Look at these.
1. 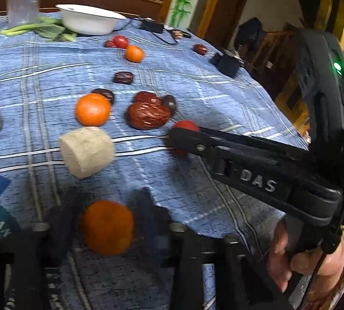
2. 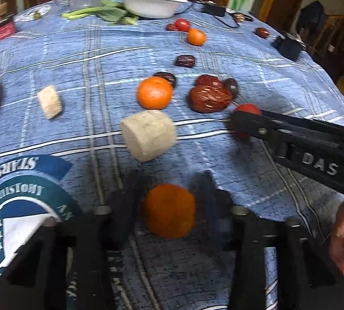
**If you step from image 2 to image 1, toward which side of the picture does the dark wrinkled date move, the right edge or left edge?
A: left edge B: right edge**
A

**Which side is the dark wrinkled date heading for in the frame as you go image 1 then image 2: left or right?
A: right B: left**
A

